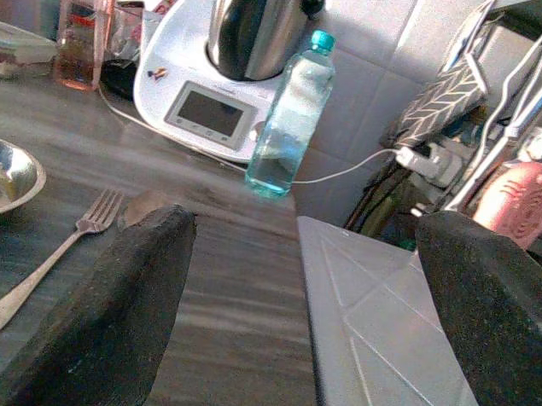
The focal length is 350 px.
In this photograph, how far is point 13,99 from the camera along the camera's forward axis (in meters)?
0.47

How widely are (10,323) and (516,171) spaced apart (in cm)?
52.7

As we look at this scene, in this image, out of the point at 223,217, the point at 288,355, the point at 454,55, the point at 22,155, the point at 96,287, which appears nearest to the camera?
the point at 96,287

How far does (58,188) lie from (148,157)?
15.9 cm

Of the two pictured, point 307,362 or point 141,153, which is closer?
point 307,362

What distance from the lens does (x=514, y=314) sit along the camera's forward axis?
0.210ft

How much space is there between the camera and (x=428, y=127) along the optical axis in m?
0.63

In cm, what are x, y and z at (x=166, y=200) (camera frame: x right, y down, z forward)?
(-10.4, -0.3, 34.3)

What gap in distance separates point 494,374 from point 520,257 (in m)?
0.03

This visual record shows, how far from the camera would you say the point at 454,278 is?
0.278ft

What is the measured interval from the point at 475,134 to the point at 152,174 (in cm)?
58.9

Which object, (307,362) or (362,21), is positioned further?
(362,21)

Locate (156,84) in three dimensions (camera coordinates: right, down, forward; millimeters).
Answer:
(-182, -190, 544)

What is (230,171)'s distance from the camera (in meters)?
0.53

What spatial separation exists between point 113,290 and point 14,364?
0.64 inches

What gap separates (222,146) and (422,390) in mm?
398

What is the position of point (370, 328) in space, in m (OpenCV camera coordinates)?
(0.089, 0.113, 0.312)

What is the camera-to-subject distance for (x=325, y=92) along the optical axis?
1.443ft

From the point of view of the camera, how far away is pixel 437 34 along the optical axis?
76.4 centimetres

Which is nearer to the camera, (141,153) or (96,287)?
(96,287)

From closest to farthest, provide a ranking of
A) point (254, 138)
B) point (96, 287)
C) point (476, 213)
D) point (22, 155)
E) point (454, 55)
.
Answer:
point (96, 287) → point (22, 155) → point (476, 213) → point (254, 138) → point (454, 55)

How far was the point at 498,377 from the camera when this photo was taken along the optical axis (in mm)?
69

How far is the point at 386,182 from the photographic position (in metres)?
0.75
